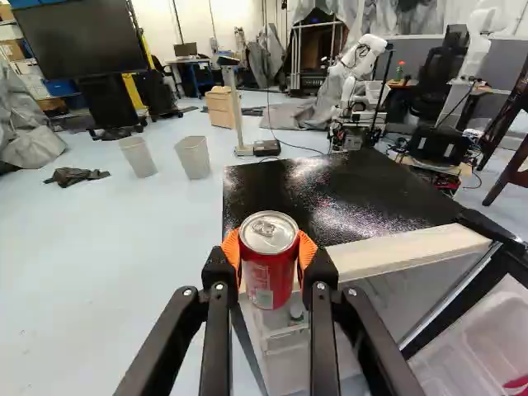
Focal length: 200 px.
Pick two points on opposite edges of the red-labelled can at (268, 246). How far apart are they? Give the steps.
Actual size ≈ 10.6 cm
Edges: (268, 210), (268, 308)
Apparent size = 308 − 210 = 98 px
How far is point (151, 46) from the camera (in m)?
5.206
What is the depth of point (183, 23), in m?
5.415
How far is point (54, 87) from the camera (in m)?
3.529
